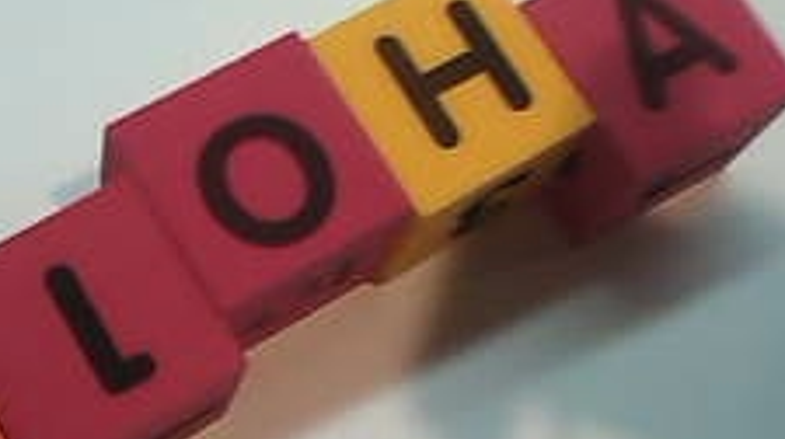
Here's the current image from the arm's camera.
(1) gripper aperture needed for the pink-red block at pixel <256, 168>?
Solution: 5cm
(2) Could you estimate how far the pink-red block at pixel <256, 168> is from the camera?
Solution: 35cm
